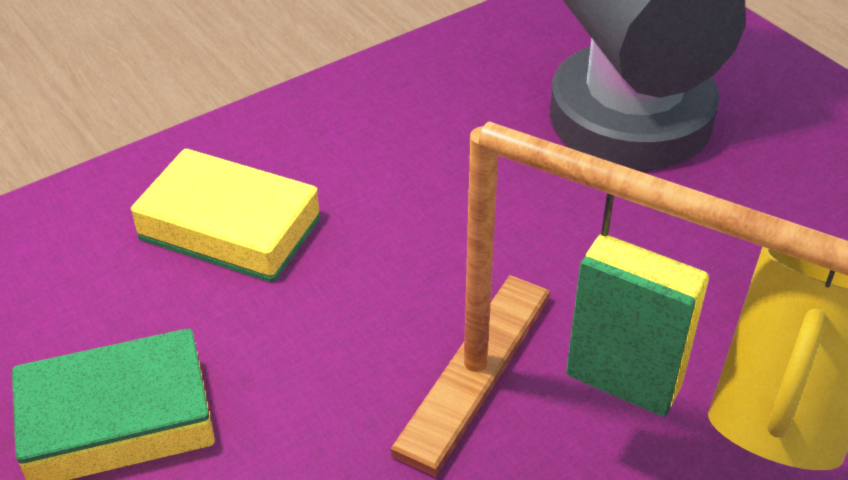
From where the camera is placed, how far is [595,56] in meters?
0.839

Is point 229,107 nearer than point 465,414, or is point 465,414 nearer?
point 465,414

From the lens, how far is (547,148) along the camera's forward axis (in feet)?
1.836

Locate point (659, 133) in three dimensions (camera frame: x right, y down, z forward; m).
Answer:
(0.172, -0.078, 0.829)

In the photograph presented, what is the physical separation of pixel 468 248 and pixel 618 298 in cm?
9.9

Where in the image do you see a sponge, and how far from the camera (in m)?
(634,323), 0.575 m

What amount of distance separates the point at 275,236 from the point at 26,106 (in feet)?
5.402

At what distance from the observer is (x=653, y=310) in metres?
0.562

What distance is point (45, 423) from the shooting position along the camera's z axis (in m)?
0.651

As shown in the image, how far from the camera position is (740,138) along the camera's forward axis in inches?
34.60

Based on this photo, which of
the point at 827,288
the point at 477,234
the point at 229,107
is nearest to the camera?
the point at 827,288

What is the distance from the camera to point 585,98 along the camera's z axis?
859mm

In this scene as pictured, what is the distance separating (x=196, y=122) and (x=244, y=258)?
0.179 m

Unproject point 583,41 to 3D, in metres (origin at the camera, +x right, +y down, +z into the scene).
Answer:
(0.137, -0.171, 0.973)

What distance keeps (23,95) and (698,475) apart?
1913mm

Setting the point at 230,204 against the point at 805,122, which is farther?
the point at 805,122

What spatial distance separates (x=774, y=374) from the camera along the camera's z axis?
21.58 inches

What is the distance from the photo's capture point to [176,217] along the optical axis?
0.773m
